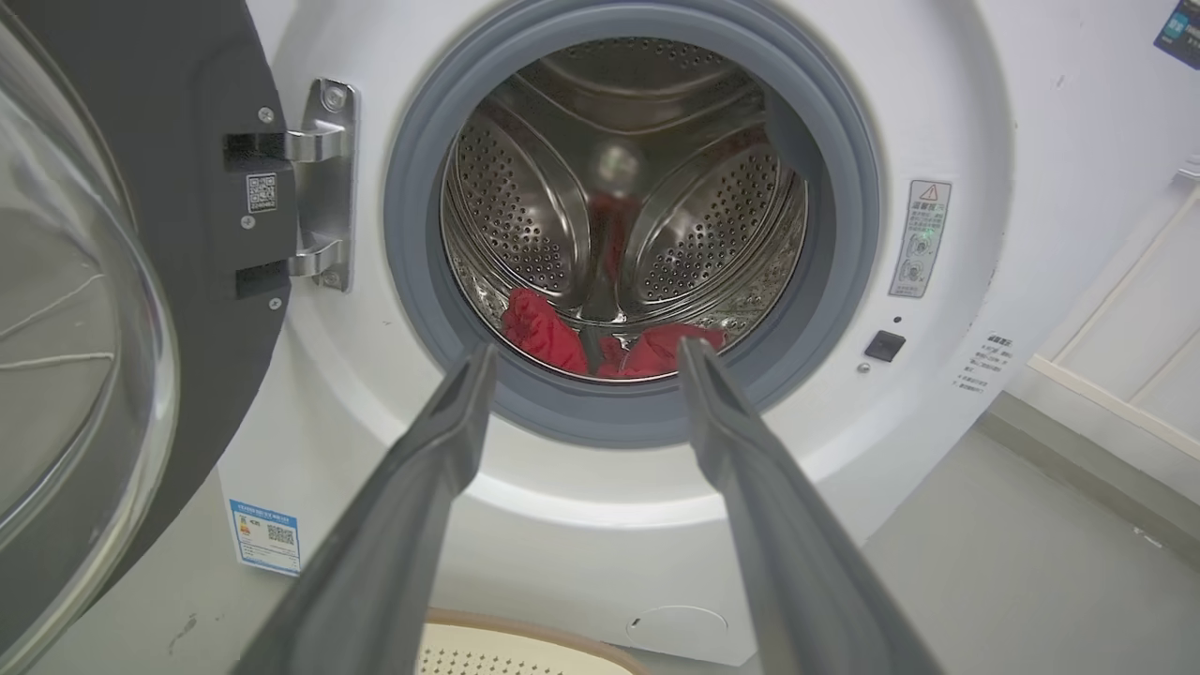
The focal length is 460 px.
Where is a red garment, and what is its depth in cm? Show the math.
Pixel: (539, 334)
Edges: (508, 305), (586, 364)
Span in the image = sqrt((586 - 508)**2 + (364 - 305)**2) = 98 px
Real span ~ 12.6 cm
Distance = focal length * real span / span in the image = 460 * 12.6 / 98 = 59.1 cm
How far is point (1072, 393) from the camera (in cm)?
142.5
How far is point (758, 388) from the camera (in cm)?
38.2
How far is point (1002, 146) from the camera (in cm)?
27.0
